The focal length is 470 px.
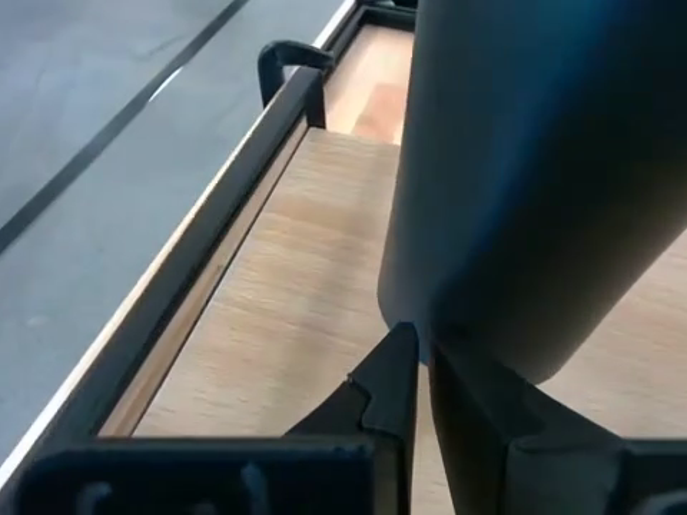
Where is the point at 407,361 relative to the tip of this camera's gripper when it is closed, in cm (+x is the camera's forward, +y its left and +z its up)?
(-2.6, 0.8, 0.2)

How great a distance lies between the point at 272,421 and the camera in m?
0.151

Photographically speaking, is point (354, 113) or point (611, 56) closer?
point (611, 56)

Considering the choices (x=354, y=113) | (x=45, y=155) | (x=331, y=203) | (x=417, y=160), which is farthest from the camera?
(x=45, y=155)

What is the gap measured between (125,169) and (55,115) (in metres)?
0.504

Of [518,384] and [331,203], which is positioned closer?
[518,384]

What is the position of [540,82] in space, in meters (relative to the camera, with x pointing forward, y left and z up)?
(0.062, -0.027, 0.024)

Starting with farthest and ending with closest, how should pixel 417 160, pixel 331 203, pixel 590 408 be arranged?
pixel 331 203 > pixel 590 408 > pixel 417 160

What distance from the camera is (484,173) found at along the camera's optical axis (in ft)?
0.256

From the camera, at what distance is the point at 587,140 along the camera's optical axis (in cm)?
6.5

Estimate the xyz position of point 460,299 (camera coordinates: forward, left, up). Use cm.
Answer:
(10.1, -2.6, -0.9)

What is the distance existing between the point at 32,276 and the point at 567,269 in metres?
1.739

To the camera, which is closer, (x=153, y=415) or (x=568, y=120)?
(x=568, y=120)

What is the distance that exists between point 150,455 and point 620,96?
0.220 feet

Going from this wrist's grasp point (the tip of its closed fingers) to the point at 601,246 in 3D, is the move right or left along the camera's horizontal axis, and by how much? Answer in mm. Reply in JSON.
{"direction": "right", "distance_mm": 28}

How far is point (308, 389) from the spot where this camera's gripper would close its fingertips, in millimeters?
63

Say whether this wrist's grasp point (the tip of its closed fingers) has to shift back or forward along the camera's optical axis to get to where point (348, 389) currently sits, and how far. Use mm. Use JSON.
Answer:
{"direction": "back", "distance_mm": 37}

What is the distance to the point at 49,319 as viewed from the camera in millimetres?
1414

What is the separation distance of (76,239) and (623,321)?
1.727m

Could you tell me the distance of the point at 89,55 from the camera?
2275 millimetres

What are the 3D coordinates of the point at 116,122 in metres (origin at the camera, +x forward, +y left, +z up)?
(1.963, 0.918, 0.550)

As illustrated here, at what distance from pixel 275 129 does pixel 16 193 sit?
1.907m

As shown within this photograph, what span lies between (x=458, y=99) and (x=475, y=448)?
0.056 meters

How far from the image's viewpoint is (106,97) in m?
2.065

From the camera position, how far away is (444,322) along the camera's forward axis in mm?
109

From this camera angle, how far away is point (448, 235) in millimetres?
92

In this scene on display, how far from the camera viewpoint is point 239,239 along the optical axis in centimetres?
19.2
